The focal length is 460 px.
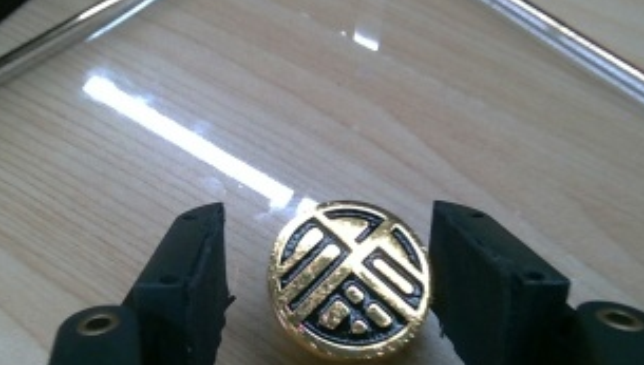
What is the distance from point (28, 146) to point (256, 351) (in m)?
0.091

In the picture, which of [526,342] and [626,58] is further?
[626,58]

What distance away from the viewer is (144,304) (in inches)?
2.53

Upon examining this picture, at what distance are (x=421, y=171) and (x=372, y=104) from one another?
28 millimetres

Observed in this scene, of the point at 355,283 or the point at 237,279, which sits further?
the point at 237,279

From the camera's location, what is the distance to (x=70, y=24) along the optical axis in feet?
0.510

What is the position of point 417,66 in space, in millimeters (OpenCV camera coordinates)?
(32, -39, 159)

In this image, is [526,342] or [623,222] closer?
[526,342]

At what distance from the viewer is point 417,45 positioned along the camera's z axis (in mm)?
164

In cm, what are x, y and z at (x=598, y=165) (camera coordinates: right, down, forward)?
(8.4, -0.5, 14.6)

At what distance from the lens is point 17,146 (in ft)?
0.427

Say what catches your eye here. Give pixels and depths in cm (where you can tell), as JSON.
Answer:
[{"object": "clear lid", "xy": [159, 68]}, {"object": "gold coin", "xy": [349, 277], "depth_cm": 9.3}]

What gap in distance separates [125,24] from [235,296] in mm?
106

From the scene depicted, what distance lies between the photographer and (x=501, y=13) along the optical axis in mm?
176

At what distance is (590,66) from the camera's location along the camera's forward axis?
16.6cm

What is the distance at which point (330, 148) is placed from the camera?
0.140 m

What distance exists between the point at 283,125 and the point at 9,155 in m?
0.082

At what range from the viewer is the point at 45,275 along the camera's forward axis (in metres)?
0.112
